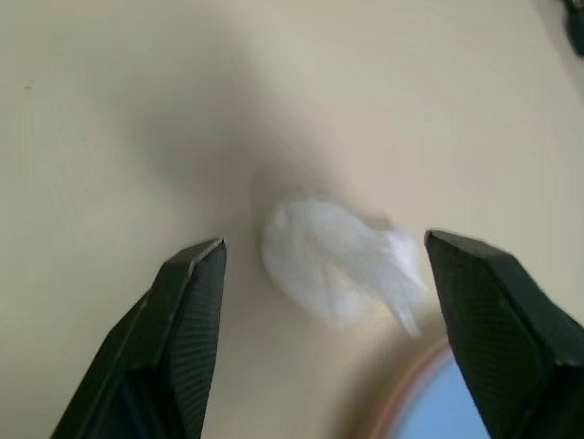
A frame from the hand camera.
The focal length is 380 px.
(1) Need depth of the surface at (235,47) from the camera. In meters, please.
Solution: Somewhere near 0.172 meters.
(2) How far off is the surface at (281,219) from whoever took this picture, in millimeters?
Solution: Around 160 millimeters.
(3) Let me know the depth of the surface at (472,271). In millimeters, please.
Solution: The camera is 76 millimeters from the surface at (472,271).
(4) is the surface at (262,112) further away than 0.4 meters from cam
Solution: No
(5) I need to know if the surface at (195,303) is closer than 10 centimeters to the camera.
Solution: Yes
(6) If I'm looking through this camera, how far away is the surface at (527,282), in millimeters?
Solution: I'd say 68 millimeters.
